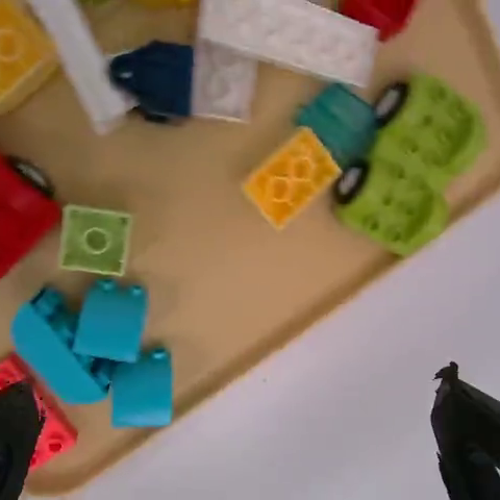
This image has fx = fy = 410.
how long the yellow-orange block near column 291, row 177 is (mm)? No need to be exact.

49

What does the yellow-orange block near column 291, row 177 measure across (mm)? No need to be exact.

33

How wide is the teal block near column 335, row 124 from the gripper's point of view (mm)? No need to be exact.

41

